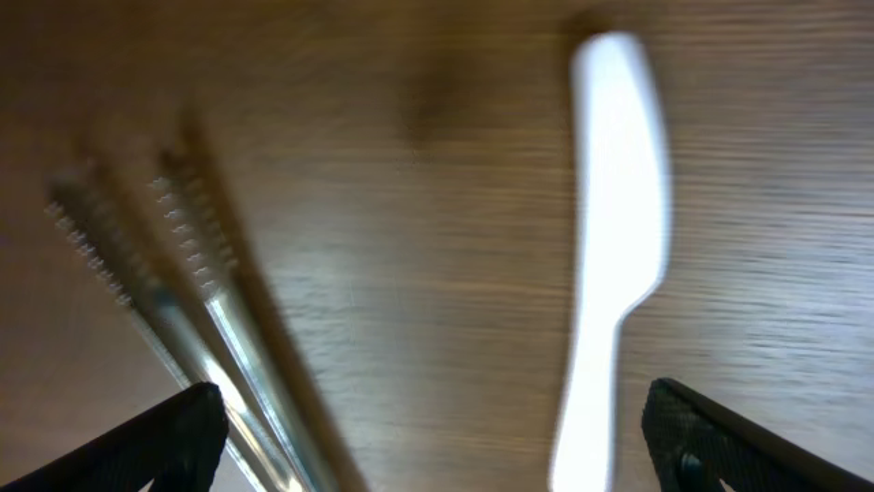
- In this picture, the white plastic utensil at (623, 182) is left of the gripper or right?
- Right
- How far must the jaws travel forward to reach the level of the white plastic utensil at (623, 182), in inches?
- 1.7 in
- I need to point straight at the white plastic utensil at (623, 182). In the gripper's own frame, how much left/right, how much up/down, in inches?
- 2.0 in to the right, then 1.4 in up
